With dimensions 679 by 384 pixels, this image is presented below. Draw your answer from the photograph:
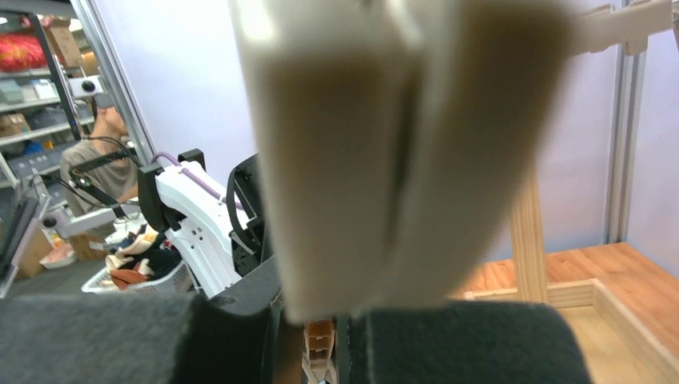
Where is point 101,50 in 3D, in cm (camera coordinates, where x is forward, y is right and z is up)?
(71.8, -49.5, 29.4)

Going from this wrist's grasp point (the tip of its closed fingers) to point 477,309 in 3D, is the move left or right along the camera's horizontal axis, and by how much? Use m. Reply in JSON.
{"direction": "right", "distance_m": 0.019}

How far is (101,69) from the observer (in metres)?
0.73

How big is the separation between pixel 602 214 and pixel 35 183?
120.9 cm

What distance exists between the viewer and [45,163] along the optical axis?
3.62 metres

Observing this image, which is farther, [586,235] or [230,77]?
[586,235]

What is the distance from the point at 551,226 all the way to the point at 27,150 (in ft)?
15.41

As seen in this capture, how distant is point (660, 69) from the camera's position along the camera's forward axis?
605 millimetres

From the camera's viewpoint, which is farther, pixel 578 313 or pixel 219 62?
pixel 219 62

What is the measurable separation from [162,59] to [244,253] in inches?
22.36

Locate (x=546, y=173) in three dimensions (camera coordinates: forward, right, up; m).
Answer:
(0.754, 0.463, 0.037)

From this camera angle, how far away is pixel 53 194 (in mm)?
657

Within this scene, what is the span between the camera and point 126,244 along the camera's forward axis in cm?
93.9

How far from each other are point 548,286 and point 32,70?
16.371 feet

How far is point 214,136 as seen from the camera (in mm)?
787

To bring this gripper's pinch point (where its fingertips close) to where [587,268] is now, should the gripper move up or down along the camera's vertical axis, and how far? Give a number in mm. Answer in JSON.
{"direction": "down", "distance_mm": 145}

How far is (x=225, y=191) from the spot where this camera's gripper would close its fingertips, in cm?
34.1

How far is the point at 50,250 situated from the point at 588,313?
4400mm

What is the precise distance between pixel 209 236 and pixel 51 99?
15.237ft

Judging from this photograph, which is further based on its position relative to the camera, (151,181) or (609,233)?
(609,233)

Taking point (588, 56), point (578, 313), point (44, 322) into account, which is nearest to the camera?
point (44, 322)

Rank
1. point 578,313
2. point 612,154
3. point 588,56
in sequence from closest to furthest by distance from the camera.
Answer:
point 578,313 → point 588,56 → point 612,154

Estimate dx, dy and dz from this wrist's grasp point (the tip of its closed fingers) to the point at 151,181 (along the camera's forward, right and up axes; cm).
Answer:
(34.4, -26.0, 3.2)

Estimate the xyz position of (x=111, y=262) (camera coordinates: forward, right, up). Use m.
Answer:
(0.908, -0.598, -0.194)

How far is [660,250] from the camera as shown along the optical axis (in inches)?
26.60

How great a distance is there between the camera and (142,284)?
2.800 ft

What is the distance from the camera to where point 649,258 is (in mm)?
704
